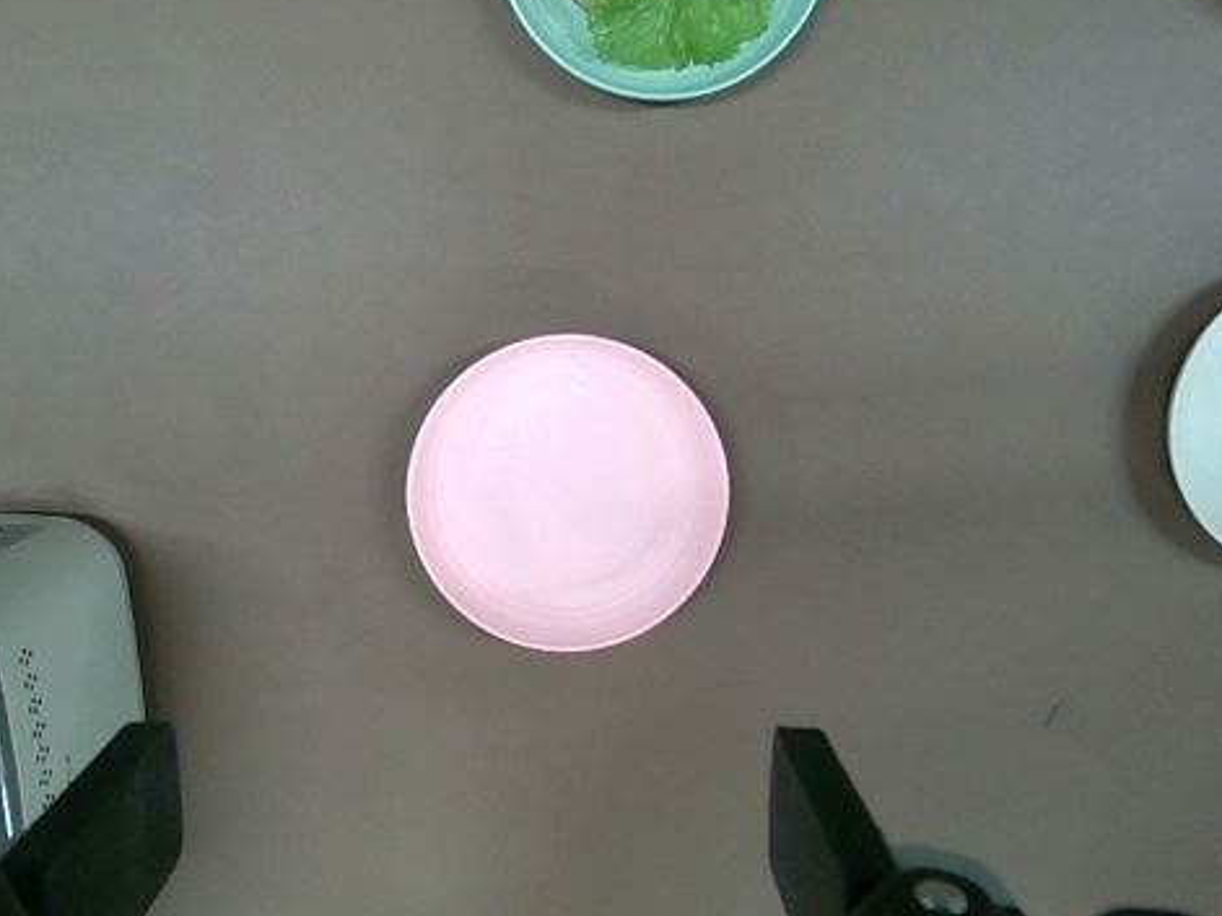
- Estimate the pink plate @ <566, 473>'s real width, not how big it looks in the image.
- 201 mm
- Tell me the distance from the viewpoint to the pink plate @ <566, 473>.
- 645 mm
